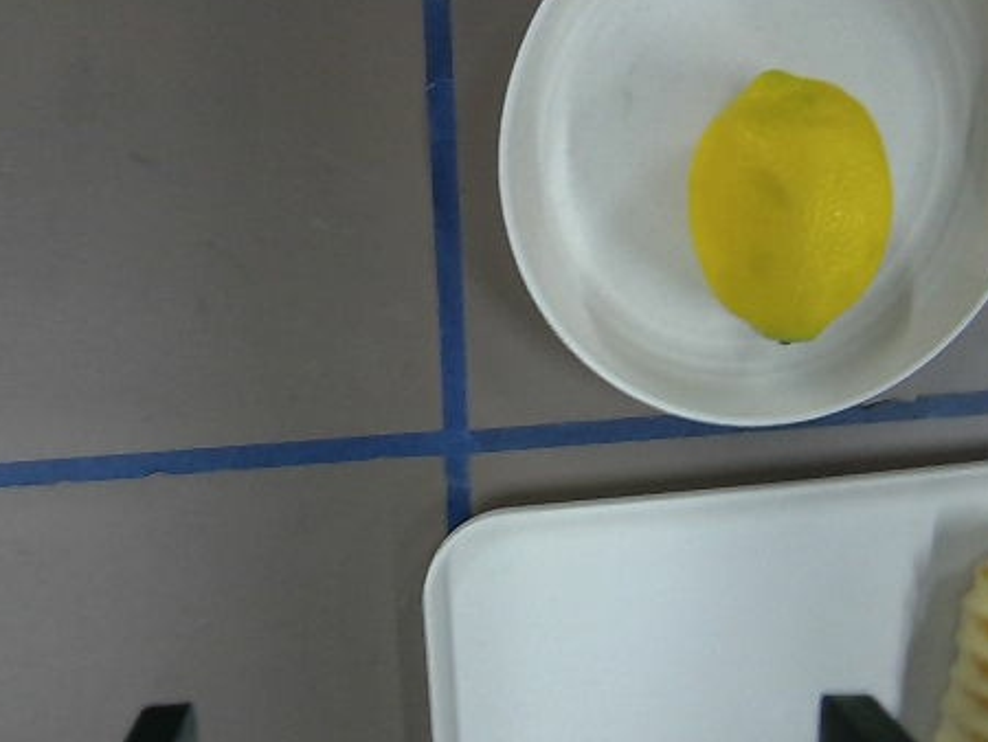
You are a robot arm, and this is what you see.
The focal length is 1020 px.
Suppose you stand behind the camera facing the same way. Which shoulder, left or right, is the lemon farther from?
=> left
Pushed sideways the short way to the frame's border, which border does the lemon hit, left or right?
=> right
